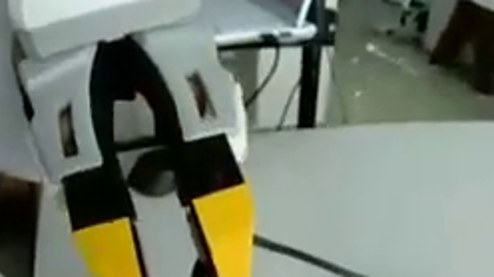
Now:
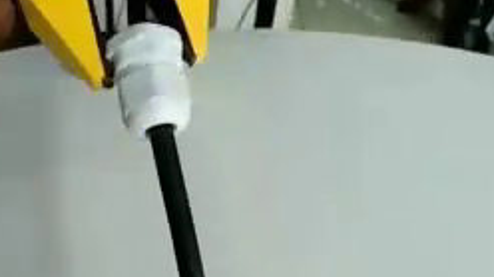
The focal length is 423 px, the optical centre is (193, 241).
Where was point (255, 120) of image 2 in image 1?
[304, 235]
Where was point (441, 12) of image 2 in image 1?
[472, 59]
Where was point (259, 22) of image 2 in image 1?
[303, 114]
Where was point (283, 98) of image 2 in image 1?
[329, 208]
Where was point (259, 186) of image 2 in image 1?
out of view
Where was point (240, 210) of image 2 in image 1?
out of view
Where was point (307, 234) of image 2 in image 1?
out of view
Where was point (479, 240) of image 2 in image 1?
out of view
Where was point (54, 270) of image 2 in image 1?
out of view
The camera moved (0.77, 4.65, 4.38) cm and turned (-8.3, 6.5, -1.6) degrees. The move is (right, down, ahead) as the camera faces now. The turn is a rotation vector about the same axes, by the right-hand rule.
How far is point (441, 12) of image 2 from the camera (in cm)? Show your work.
In image 1: (472, 59)
Lens distortion: too large to triangulate
Estimated depth: about 264.4 cm
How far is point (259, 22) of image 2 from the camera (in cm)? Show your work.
In image 1: (303, 114)
Lens distortion: too large to triangulate
Estimated depth: about 63.9 cm
